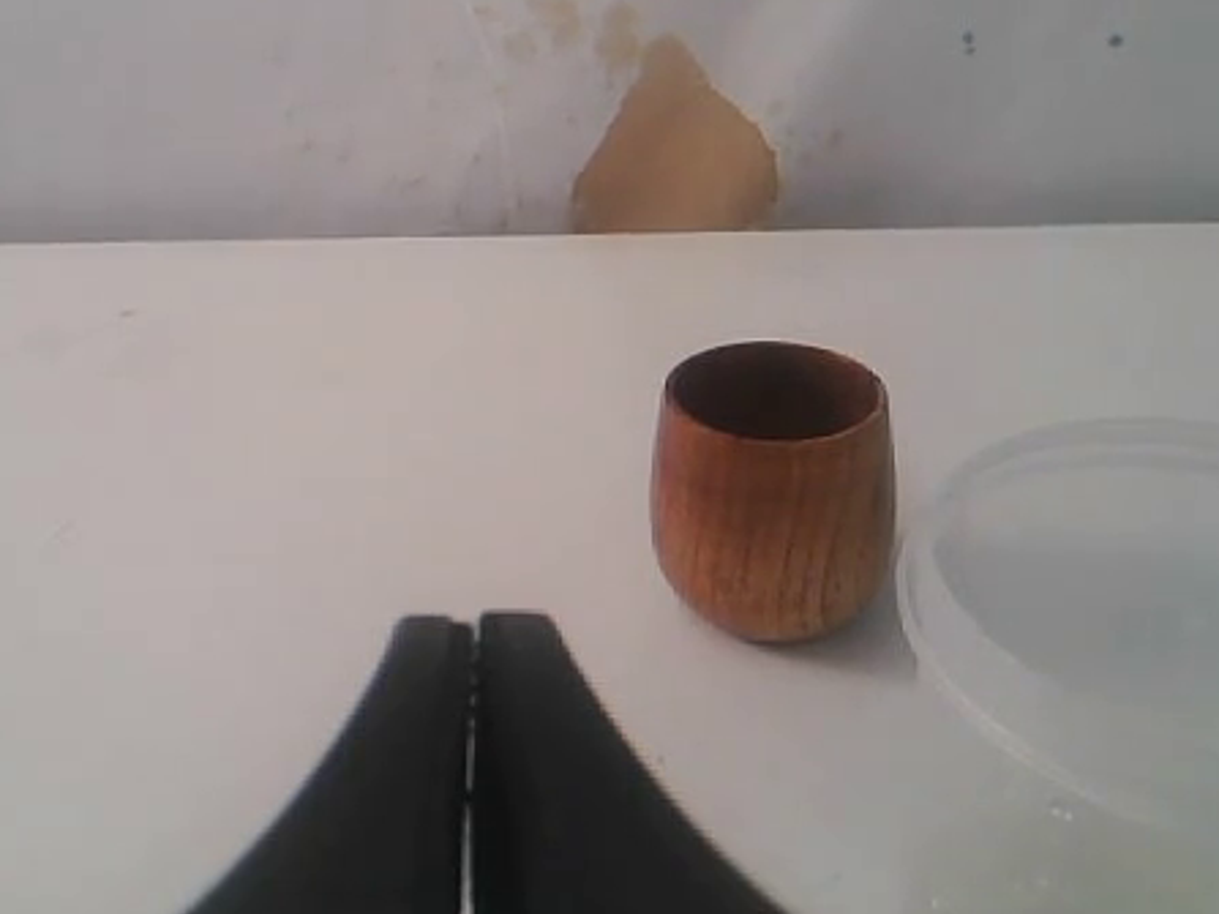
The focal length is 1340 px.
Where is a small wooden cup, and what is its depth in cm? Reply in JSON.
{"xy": [775, 451], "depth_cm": 38.0}
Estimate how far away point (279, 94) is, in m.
0.695
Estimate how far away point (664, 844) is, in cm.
8.1
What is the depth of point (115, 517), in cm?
49.8
